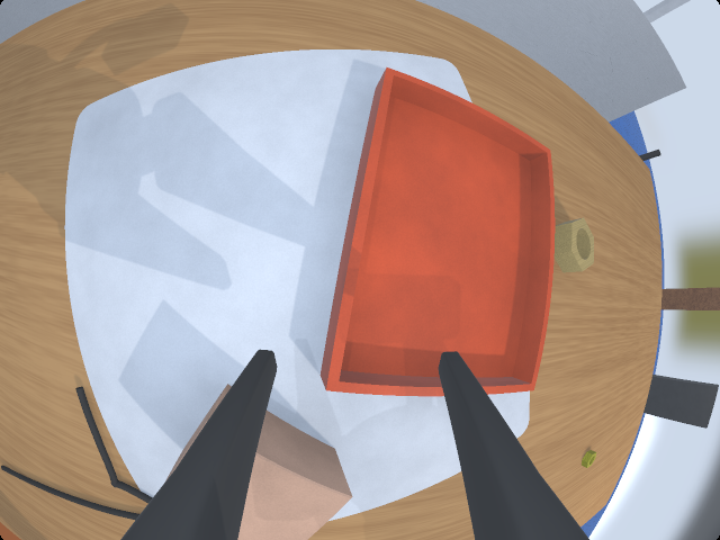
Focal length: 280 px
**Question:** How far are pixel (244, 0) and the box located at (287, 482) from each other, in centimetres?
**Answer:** ~30.3 centimetres.

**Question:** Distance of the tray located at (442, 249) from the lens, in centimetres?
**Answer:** ~15.1 centimetres.

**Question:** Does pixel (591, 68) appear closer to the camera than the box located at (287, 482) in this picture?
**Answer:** No.

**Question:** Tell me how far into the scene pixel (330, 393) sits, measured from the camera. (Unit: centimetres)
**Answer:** ~13.4 centimetres.

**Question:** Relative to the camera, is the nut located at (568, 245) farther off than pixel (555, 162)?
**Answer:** No.

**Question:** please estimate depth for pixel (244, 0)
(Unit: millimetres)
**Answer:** ~130 millimetres.

